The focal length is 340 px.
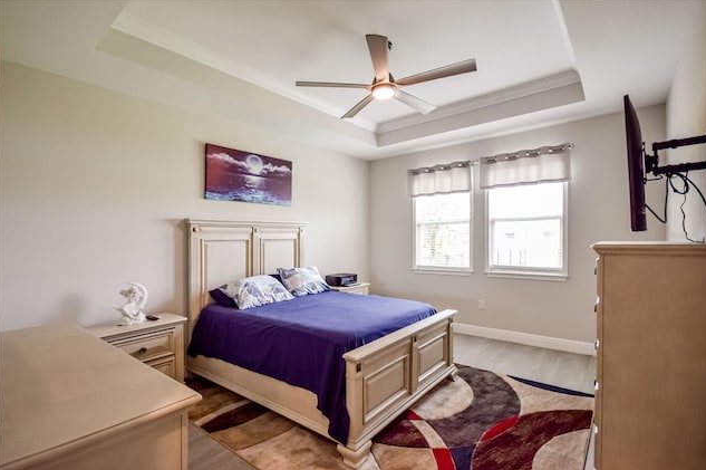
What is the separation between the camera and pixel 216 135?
3.48m

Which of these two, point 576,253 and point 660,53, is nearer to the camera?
point 660,53

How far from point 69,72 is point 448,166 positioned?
394 cm

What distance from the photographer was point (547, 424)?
231 cm

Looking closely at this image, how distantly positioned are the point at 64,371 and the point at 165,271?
1.97m

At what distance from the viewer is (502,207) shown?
4243 mm

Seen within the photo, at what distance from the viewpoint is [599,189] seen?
3.56 m

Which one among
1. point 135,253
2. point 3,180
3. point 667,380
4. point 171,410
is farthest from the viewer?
point 135,253

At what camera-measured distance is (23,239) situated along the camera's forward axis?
237 cm

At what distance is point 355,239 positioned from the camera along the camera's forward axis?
519 cm

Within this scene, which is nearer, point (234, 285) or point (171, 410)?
point (171, 410)

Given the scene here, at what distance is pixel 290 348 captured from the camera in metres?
2.27

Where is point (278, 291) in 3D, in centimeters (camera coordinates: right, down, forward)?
(-72, 55, 332)

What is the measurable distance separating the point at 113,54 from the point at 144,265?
1.61 m

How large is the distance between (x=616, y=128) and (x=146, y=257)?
4634 millimetres

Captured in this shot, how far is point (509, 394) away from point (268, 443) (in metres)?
1.89

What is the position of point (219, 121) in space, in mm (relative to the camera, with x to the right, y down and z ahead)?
(-1358, -1156, 3493)

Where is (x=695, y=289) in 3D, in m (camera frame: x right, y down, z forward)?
(1.36, 0.22, 1.36)

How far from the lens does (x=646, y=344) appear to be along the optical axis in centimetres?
143

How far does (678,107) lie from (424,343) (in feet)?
8.39

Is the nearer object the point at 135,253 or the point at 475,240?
the point at 135,253

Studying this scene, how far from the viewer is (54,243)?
2.49m

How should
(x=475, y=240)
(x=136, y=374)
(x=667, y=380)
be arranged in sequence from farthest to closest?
(x=475, y=240), (x=667, y=380), (x=136, y=374)
